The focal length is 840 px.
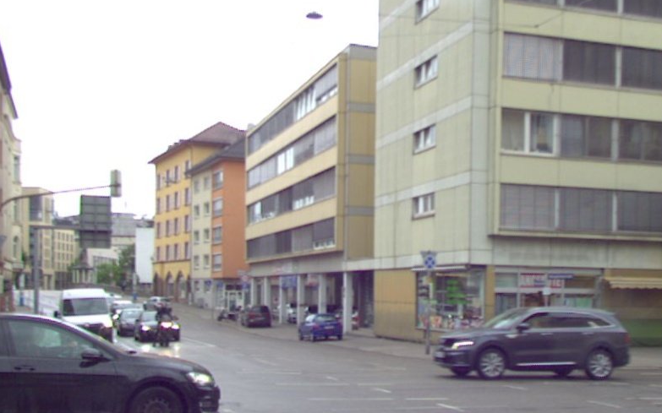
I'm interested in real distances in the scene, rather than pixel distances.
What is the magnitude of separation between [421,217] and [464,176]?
4680 mm

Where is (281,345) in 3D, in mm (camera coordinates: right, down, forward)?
(-2992, 8374, 51821)

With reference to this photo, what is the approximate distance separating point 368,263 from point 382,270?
6.16 m

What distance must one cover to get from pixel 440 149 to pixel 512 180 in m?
4.14

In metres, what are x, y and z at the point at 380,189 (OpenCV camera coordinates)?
(2.62, -0.78, 44.00)

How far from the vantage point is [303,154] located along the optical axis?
5814cm

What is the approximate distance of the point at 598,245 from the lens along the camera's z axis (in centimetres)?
3534

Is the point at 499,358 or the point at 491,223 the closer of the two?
the point at 499,358

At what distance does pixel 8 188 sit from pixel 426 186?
124 feet

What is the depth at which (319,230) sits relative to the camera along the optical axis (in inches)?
2095

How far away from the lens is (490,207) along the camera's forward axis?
34.2m

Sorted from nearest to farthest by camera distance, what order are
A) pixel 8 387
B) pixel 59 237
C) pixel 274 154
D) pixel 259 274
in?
pixel 8 387
pixel 59 237
pixel 274 154
pixel 259 274

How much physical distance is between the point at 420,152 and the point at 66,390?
31.6 meters

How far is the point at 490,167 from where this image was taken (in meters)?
34.3

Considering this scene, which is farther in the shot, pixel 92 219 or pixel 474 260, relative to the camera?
pixel 92 219

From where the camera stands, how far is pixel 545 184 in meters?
34.8

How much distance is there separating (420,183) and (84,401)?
101 ft

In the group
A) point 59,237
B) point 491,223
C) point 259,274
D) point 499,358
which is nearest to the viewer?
point 499,358

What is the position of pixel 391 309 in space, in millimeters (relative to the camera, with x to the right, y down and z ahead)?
(3081, 5045, 41959)

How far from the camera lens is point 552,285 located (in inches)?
1118

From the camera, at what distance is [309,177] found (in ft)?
183

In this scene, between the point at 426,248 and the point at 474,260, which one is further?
the point at 426,248

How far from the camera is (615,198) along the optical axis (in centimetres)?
3572
